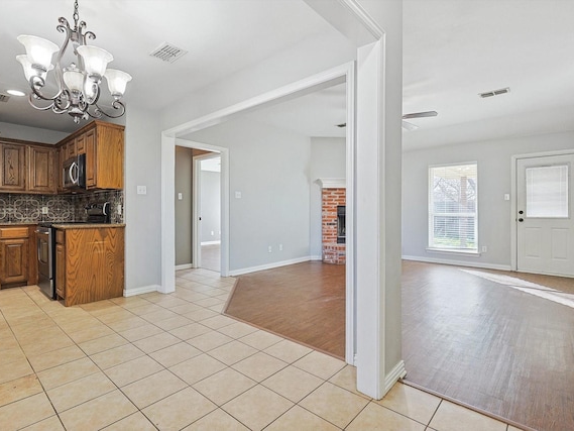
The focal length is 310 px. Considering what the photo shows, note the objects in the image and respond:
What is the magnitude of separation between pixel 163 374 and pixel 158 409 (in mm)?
380

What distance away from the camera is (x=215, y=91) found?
3.40 meters

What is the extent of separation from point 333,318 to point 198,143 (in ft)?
10.9

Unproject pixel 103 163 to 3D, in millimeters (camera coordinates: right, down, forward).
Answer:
(-2360, -675, 3927)

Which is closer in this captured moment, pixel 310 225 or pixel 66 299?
pixel 66 299

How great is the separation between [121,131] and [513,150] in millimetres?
6622

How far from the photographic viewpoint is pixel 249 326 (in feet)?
9.87

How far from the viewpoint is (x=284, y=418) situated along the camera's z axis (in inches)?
66.3

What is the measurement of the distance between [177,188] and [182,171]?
0.37 metres

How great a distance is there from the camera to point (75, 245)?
144 inches

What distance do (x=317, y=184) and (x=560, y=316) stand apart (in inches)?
179

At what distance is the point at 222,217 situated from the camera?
17.0 ft

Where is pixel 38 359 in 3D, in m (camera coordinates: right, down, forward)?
(-1.88, 1.09, 2.32)

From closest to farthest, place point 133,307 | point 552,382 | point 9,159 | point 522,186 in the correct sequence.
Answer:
point 552,382
point 133,307
point 9,159
point 522,186

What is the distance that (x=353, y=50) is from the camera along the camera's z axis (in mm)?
2252

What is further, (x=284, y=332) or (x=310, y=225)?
(x=310, y=225)

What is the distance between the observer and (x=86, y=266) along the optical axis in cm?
374

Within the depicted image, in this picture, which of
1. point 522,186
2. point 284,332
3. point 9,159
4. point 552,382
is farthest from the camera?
point 522,186

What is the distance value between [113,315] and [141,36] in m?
2.75

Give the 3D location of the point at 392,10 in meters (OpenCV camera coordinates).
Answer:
(0.66, -1.29, 1.94)

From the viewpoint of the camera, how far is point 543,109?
471 centimetres

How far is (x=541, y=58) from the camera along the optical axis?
3.18 metres

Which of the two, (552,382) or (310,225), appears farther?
(310,225)
